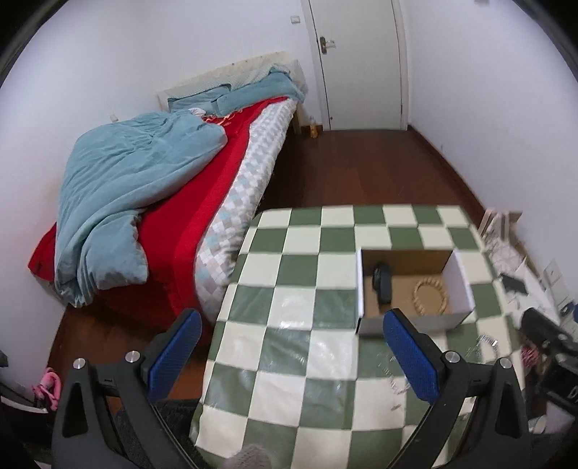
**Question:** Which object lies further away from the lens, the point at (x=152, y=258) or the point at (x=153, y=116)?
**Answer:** The point at (x=153, y=116).

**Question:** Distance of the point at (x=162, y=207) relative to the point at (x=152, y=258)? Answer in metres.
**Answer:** 0.21 m.

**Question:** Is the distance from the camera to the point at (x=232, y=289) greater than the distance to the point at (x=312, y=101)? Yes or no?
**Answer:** No.

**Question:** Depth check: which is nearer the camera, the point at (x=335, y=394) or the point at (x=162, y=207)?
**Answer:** The point at (x=335, y=394).

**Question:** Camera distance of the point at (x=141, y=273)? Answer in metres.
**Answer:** 0.42 m.

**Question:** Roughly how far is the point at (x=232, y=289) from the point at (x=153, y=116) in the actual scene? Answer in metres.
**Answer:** 1.30 m.

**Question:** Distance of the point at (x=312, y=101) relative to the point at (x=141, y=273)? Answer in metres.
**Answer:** 2.20 m.

